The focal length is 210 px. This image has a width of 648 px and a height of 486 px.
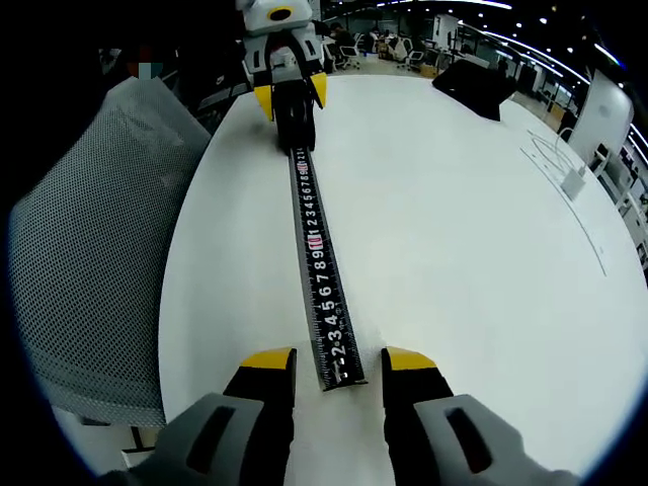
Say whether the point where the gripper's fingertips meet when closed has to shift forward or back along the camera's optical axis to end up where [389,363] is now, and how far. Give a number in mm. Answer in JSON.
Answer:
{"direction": "back", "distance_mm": 40}

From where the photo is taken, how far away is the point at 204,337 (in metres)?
0.134

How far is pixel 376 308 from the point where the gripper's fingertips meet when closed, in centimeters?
3.7

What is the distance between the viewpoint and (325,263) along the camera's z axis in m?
0.151

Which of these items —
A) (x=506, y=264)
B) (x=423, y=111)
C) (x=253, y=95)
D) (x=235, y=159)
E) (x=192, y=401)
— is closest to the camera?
(x=192, y=401)

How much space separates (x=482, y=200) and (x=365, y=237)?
0.147 metres

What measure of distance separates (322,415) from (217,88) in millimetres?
1275

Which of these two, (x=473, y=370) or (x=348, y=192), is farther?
(x=348, y=192)

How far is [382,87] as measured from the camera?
1.309ft

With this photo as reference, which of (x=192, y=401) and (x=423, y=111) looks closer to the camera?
(x=192, y=401)

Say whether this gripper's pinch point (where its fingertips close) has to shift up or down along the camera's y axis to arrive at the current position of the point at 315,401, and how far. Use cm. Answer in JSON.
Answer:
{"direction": "down", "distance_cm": 3.5}

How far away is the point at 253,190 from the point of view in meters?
0.213

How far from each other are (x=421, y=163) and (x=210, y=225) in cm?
24.5

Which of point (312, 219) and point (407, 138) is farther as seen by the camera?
point (407, 138)

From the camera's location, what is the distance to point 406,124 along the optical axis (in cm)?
28.2

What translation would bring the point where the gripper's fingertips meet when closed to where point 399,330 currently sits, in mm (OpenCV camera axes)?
(41, -6, 8)

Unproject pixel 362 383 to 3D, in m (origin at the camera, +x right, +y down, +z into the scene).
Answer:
(0.018, 0.083, 0.113)

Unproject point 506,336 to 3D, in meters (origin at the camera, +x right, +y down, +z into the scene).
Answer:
(0.139, 0.070, 0.119)

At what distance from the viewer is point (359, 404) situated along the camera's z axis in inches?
4.27

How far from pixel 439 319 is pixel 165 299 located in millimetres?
232

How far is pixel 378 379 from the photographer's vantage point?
0.117 m

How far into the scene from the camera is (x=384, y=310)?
0.465ft

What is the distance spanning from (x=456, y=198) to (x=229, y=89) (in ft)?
3.719

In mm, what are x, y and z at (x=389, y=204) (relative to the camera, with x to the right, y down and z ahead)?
(52, -41, 192)

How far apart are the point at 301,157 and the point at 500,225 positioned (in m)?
0.230

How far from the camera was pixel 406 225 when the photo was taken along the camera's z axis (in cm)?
17.8

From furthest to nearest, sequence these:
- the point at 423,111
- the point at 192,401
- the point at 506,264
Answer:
the point at 423,111
the point at 506,264
the point at 192,401
